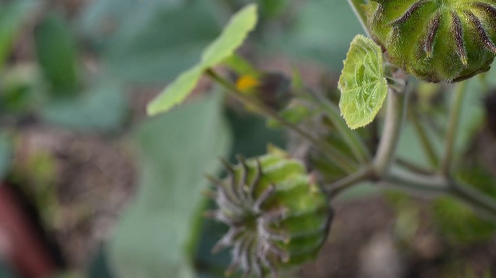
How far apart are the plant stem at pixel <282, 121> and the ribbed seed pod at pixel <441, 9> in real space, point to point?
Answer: The actual distance between the plant stem at pixel <282, 121> and the ribbed seed pod at pixel <441, 9> is close to 1.3 inches.
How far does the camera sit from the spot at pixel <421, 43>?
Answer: In camera coordinates, the spot at pixel <421, 43> has a depth of 5.0 inches.
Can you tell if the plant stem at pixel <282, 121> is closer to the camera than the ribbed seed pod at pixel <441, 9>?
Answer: No
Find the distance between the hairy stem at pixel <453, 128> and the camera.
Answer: The estimated depth of the hairy stem at pixel <453, 128> from the camera is 6.5 inches.
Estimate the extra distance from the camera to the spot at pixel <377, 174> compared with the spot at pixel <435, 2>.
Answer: Relative to the camera, the spot at pixel <377, 174> is deeper than the spot at pixel <435, 2> by 1.0 inches.
